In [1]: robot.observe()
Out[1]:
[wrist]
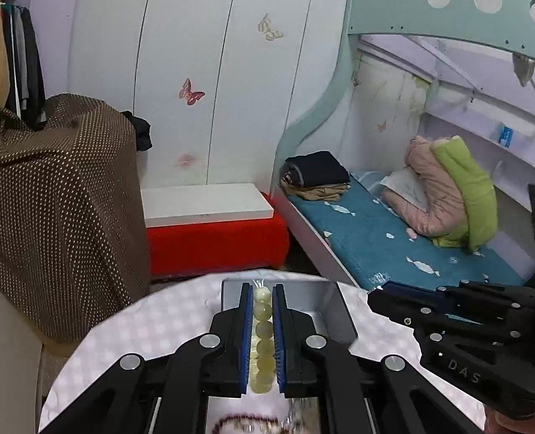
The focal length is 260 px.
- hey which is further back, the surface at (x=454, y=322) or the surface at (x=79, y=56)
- the surface at (x=79, y=56)
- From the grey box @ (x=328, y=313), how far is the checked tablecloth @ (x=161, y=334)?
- 8.5 inches
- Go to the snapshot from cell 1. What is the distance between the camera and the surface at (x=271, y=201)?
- 57.8 inches
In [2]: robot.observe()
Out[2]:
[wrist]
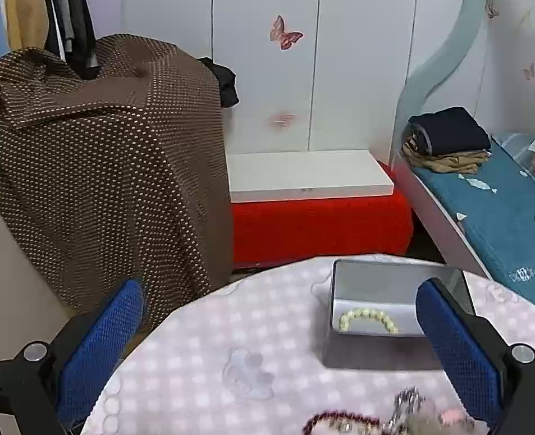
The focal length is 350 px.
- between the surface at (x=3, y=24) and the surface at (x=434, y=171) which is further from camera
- the surface at (x=434, y=171)
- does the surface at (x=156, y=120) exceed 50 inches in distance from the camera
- nope
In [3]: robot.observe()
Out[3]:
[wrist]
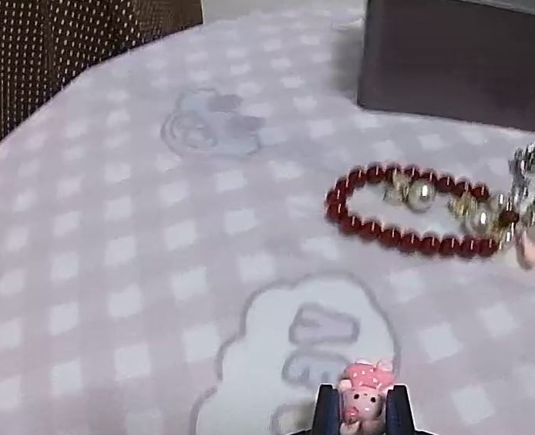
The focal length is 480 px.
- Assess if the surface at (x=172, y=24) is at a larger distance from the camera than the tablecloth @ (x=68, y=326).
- yep
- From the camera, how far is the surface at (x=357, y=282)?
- 6.3 inches
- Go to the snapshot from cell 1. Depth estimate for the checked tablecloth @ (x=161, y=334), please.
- 10.8 inches
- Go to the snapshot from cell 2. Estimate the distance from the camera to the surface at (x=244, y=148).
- 56.0 inches
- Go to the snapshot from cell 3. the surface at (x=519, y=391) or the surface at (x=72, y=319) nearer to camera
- the surface at (x=519, y=391)
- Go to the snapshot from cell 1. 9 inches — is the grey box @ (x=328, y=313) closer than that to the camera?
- nope
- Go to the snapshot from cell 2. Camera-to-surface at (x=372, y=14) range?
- 43.7 inches
